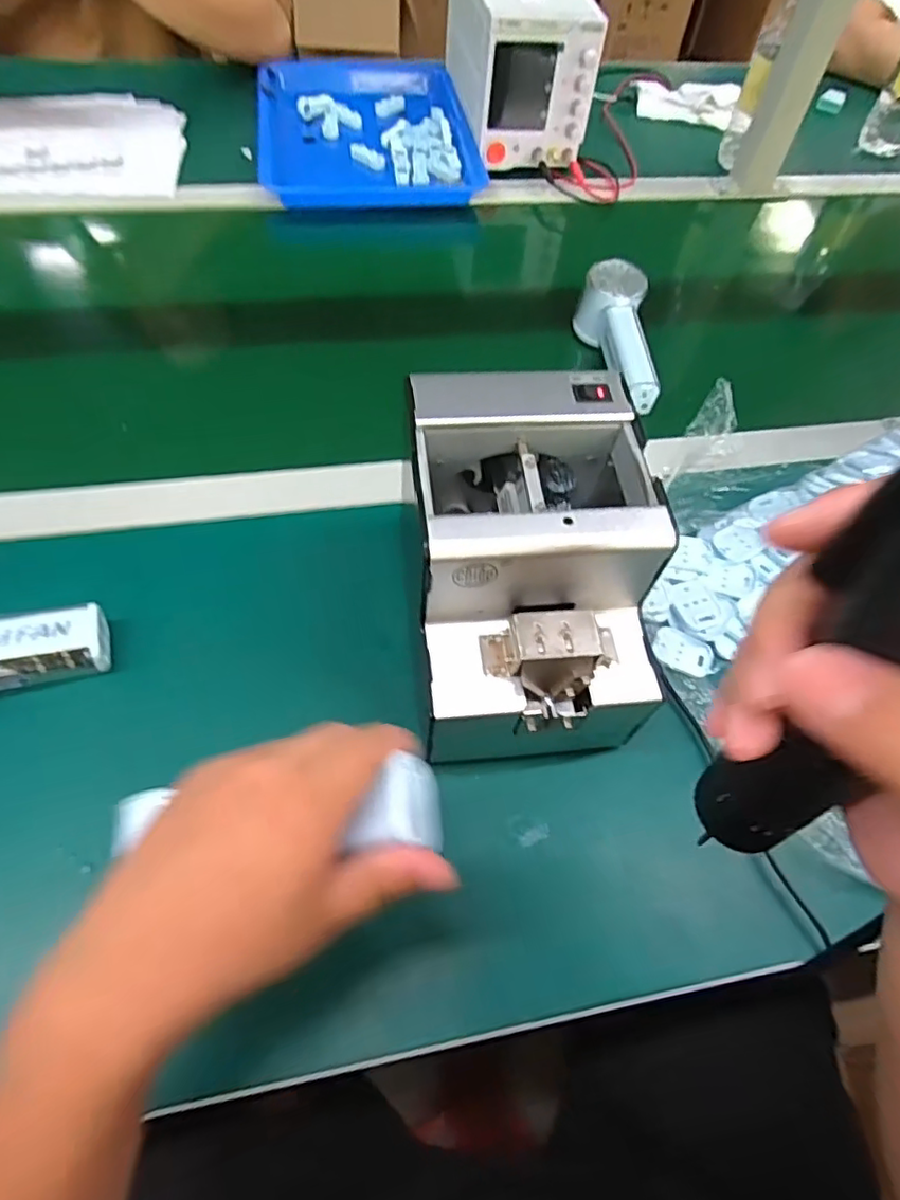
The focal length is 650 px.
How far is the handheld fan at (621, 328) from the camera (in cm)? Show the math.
Opposite edges: (618, 258), (636, 413)
True size ≈ 14.3 cm
Size in pixels = sqrt((636 - 618)^2 + (413 - 258)^2) = 156 px
Distance = focal length * true size / size in pixels = 650 * 14.3 / 156 = 59.6 cm
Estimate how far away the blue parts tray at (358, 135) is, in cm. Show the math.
Opposite edges: (257, 159), (483, 161)
True size ≈ 29.0 cm
Size in pixels = sqrt((483 - 257)^2 + (161 - 159)^2) = 226 px
Distance = focal length * true size / size in pixels = 650 * 29.0 / 226 = 83.4 cm
